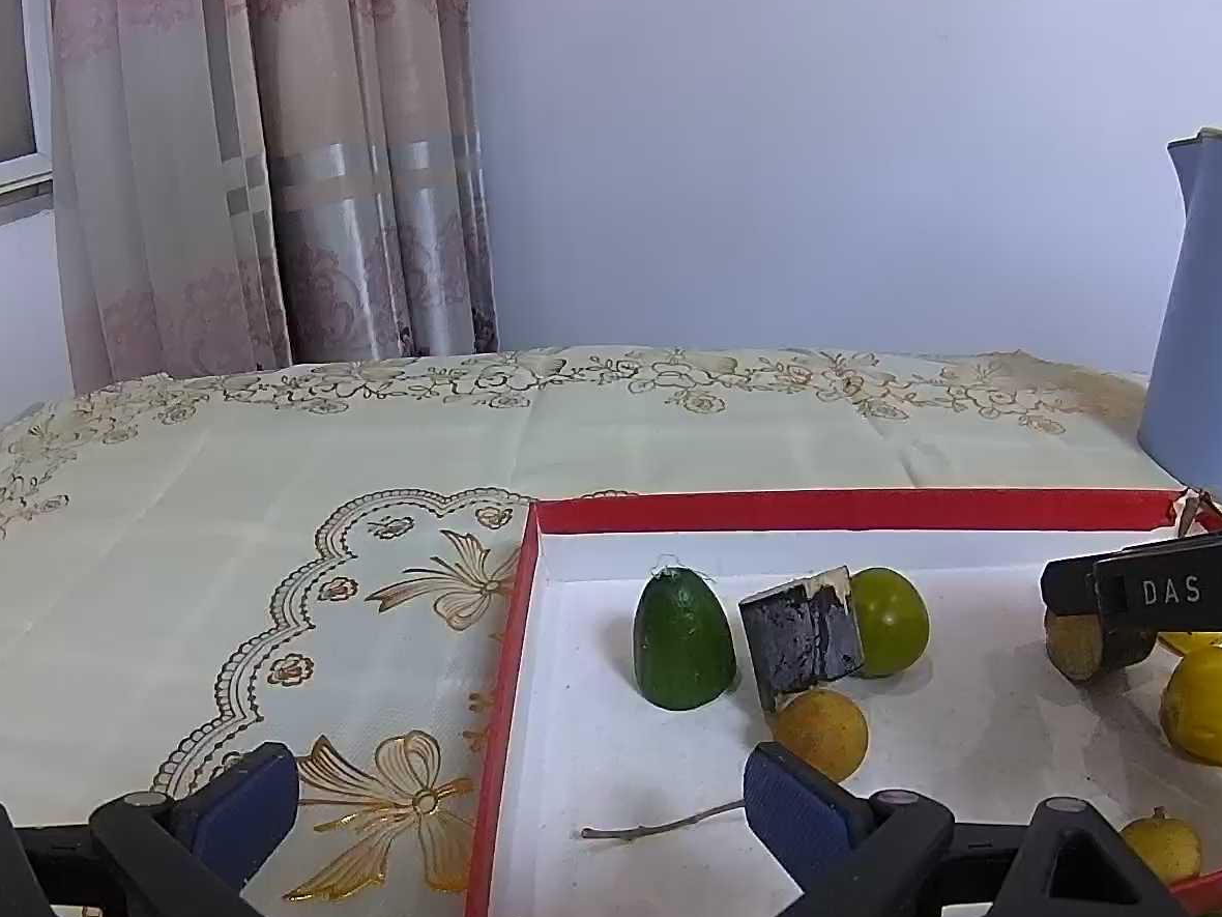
A ruler laid along the dark green fruit @ column 681, row 632 would read about 4.4 centimetres.
To fit around the dark green fruit @ column 681, row 632, the fingers should spread 3.0 centimetres.
